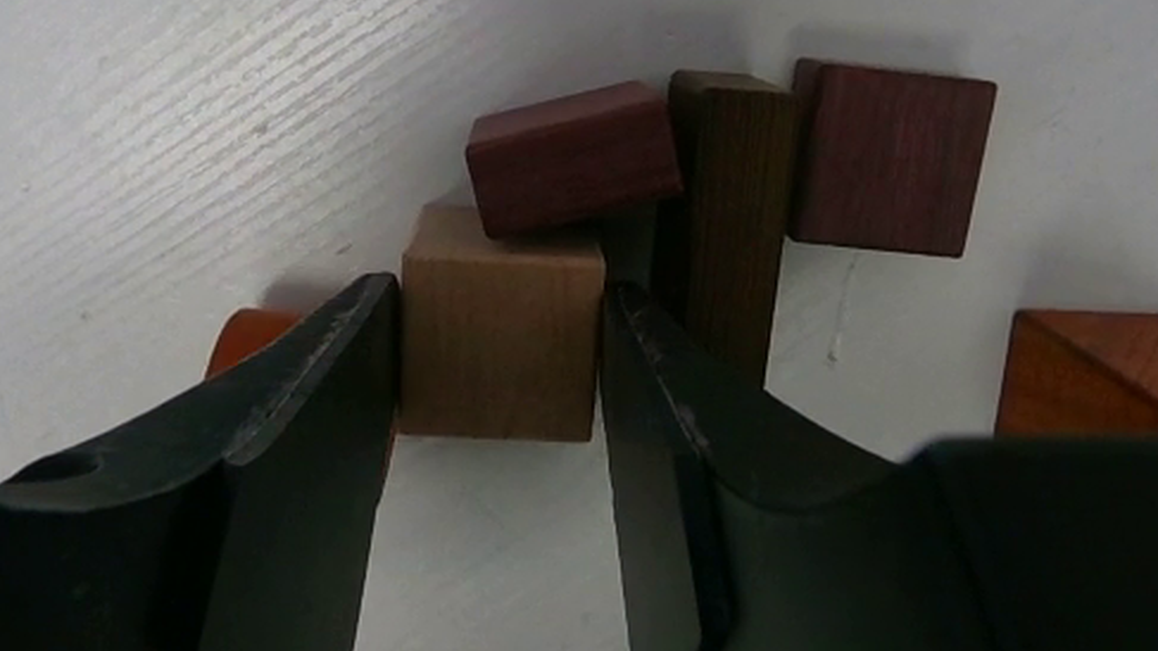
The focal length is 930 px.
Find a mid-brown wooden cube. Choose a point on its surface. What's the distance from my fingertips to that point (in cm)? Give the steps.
Where the fingertips would meet: pixel (498, 296), depth ≈ 14.9 cm
Mid-brown wooden cube: pixel (502, 317), depth ≈ 13.7 cm
Forward = object depth - fingertip depth = 13.7 - 14.9 = -1.2 cm
Right of the fingertips ≈ 0.1 cm
Down from the fingertips ≈ 0.2 cm
Straight-line distance = √(forward² + right² + down²) = √((-1.2)² + 0.1² + 0.2²) = 1.2 cm
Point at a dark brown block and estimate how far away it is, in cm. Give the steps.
Pixel: (576, 157)
Opposite edges: (472, 182), (671, 136)
Size in the image = √((671 - 472)² + (182 - 136)²) = 204 px
True size ≈ 2.9 cm
Distance from the camera = focal length · true size / size in the image = 930 · 2.9 / 204 = 13.2 cm
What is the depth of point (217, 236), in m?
0.163
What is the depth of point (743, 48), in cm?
15.8
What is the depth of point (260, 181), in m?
0.161
